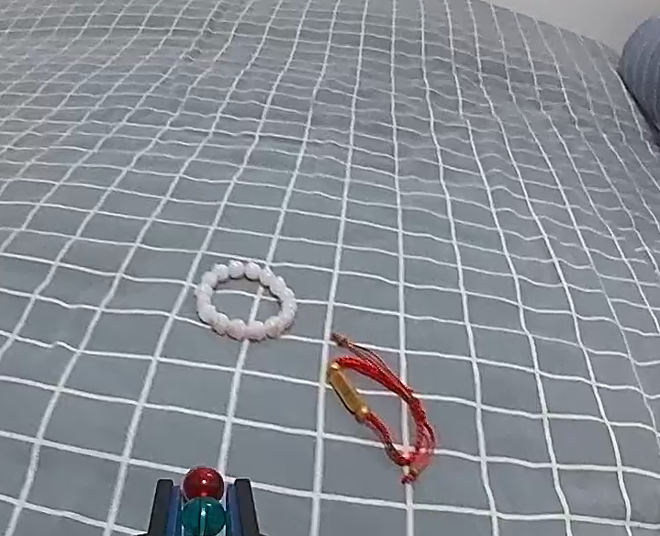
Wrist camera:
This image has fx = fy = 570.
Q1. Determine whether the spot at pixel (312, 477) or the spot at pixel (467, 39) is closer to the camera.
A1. The spot at pixel (312, 477) is nearer.

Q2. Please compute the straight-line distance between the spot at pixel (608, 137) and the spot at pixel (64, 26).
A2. Best guess: 87.9 centimetres.

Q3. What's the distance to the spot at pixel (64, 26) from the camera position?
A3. Around 81.8 centimetres.

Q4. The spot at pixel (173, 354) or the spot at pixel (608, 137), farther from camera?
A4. It would be the spot at pixel (608, 137).

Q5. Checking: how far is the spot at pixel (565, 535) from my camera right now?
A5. Its depth is about 27.3 centimetres.

